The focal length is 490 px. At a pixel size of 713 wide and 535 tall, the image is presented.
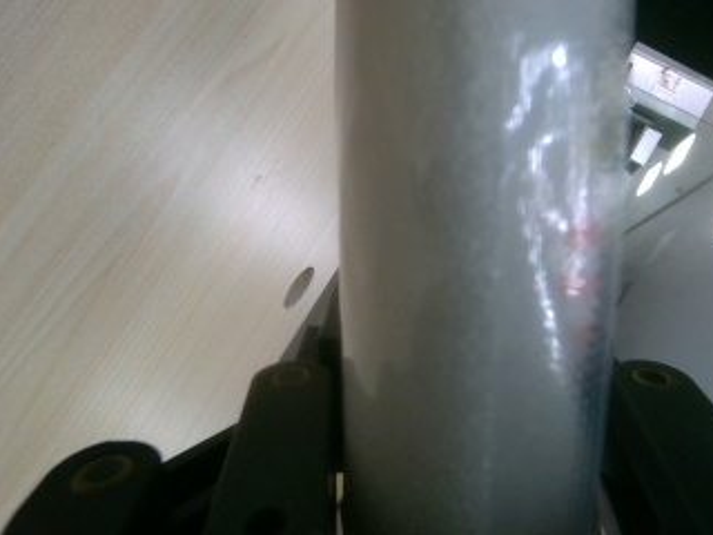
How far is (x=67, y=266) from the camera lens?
0.23 m

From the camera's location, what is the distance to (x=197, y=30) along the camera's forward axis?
0.708 ft

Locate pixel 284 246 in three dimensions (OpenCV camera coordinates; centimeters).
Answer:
(-6.3, -1.9, 43.8)

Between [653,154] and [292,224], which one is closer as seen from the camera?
[292,224]

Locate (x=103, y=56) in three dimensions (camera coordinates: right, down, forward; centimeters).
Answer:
(-9.2, -7.7, 18.5)

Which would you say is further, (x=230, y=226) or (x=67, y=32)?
(x=230, y=226)

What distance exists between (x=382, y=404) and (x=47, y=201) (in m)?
0.19

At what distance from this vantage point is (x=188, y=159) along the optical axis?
0.26 metres

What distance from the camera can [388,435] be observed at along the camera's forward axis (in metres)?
0.07

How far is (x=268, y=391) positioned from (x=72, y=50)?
0.16 metres

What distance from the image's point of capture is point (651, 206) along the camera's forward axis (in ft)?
8.04

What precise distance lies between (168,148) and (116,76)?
0.161ft

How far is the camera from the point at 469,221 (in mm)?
58

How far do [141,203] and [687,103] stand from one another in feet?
8.93

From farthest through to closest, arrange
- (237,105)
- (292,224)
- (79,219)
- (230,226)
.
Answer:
(292,224)
(230,226)
(237,105)
(79,219)

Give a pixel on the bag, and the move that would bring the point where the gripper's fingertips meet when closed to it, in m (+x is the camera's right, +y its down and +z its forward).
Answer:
[477,268], offset (-0.004, -0.006, -0.052)

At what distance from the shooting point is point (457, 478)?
63 mm

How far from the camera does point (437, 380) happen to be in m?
0.06
